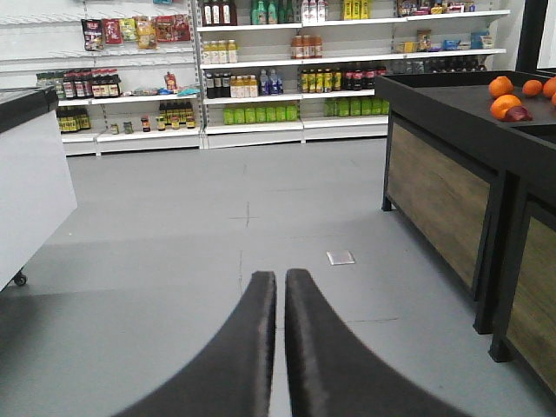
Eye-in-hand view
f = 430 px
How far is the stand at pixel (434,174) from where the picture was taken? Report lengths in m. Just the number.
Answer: 1.758
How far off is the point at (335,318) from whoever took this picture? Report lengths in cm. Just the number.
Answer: 9.0
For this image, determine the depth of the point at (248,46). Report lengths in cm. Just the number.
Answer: 401.9
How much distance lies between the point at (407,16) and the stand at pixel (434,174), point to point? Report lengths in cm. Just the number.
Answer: 263.2
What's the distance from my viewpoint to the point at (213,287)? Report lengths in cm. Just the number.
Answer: 183.1
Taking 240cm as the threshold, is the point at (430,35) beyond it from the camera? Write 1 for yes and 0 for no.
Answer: 1
